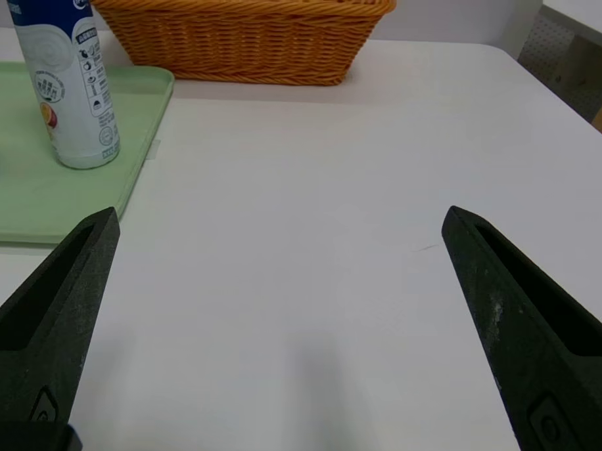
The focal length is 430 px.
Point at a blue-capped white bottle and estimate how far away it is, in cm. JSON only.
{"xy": [53, 21], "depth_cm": 25.0}
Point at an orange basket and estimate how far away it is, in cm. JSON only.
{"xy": [257, 41], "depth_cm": 40.7}
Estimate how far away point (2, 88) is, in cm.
42.6
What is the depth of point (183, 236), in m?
0.273
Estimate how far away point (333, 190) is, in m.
0.312
